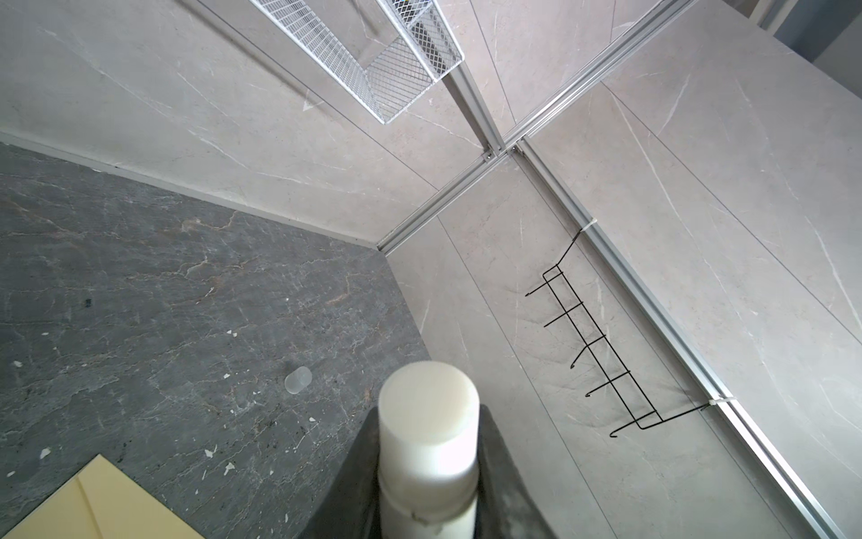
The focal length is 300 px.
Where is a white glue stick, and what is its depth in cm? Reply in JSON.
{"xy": [429, 448], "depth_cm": 5.8}
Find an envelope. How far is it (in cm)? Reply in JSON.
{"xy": [93, 506], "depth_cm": 22.6}
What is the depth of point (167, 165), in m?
0.43
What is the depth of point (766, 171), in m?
0.56
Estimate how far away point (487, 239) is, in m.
0.80
